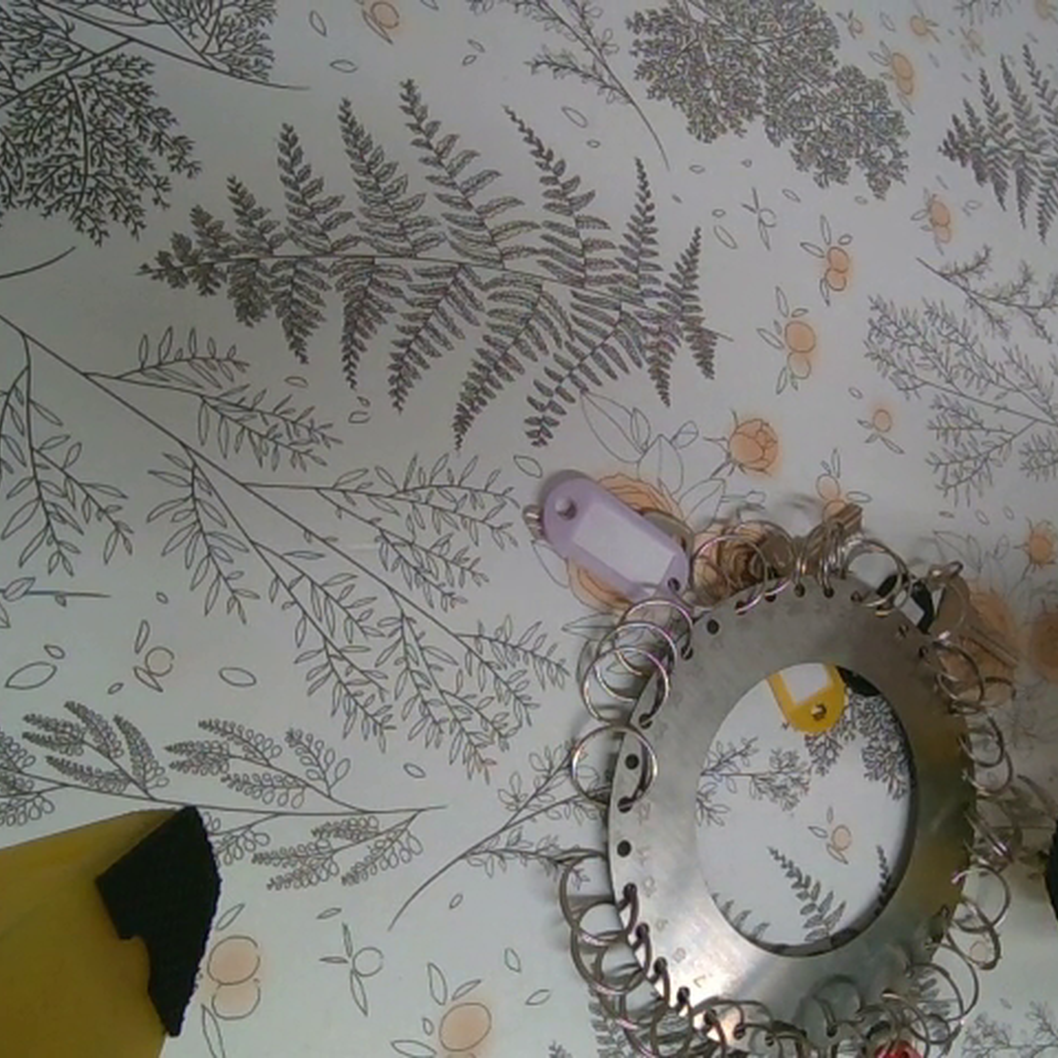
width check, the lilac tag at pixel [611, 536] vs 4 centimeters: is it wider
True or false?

false

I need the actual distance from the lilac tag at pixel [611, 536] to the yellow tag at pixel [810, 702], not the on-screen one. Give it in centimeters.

8.5 centimeters

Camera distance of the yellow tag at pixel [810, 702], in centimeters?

26.7 centimeters

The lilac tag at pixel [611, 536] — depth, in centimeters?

24.1 centimeters

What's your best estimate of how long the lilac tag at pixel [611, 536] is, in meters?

0.051 meters

